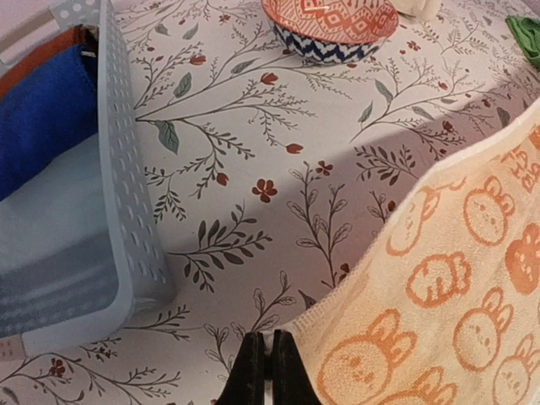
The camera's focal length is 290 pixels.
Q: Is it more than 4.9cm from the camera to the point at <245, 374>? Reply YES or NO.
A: YES
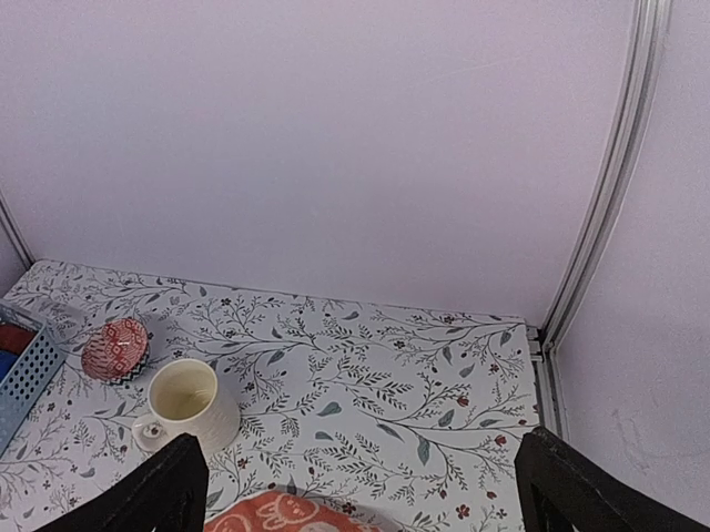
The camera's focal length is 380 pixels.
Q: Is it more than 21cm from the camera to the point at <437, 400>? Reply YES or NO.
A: YES
